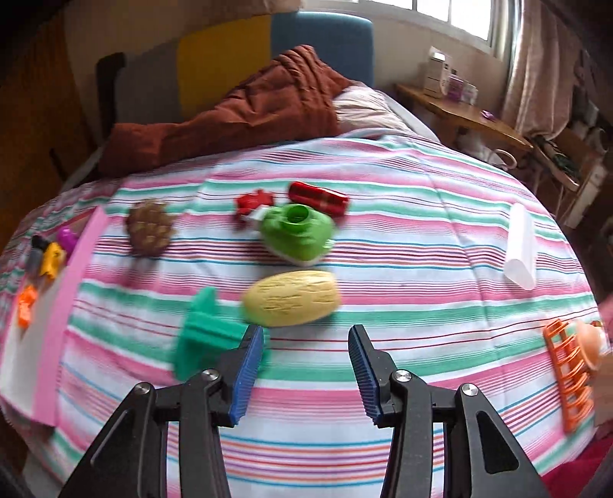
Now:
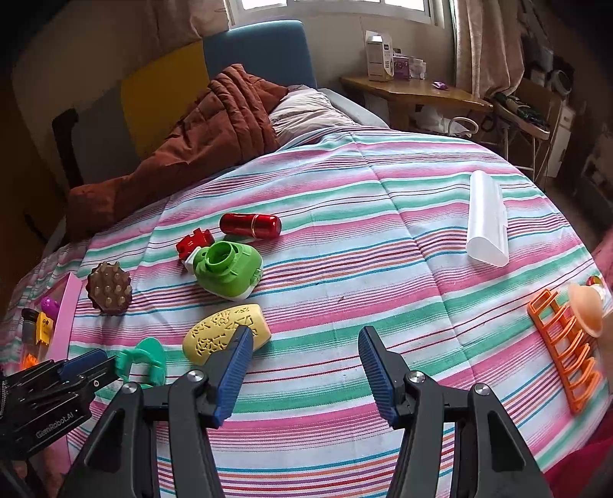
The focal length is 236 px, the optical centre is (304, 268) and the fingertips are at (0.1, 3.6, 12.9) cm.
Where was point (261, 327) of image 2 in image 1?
[335, 295]
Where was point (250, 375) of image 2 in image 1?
[312, 342]
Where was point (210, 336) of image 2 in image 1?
[279, 294]
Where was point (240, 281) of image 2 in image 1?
[314, 246]
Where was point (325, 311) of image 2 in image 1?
[387, 293]
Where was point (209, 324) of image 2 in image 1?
[277, 283]
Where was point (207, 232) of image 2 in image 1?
[270, 194]
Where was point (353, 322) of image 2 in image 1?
[411, 308]
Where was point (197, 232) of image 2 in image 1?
[260, 192]
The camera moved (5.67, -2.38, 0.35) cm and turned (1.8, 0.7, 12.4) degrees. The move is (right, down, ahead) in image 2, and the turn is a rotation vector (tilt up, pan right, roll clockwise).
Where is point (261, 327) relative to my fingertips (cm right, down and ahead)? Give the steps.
Same point in image 1: (335, 295)
Lens distortion: small
Corrected for the turn = (335, 295) rotated by (-1.8, -0.7, -12.4) degrees = (338, 295)
Shift in x = 338 - 261 = 77 px
Pixels from centre = 338 - 304 = 34 px
Depth = (focal length × move right - pixels from centre × move ahead) / shift = (236 × 5.67 - 34 × 0.35) / 77 = (1338.12 - 11.9) / 77 = 1326.22 / 77 = 17.2 cm
Right of the camera ≈ -3.3 cm
Down from the camera ≈ 4.5 cm
From the fingertips = (right, down, depth) - fingertips = (-3.3, 4.5, 17.2) - (0.1, 3.6, 12.9) = (-3.4, 0.9, 4.3) cm
Would the fingertips close on that exact spot? no
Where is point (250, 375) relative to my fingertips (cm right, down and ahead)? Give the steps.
Same point in image 1: (312, 342)
Lens distortion: too large to triangulate
Depth ≈ 16.6 cm
Right of the camera ≈ -4.2 cm
Down from the camera ≈ 8.3 cm
From the fingertips = (right, down, depth) - fingertips = (-4.2, 8.3, 16.6) - (0.1, 3.6, 12.9) = (-4.3, 4.7, 3.7) cm
Would the fingertips close on that exact spot? no
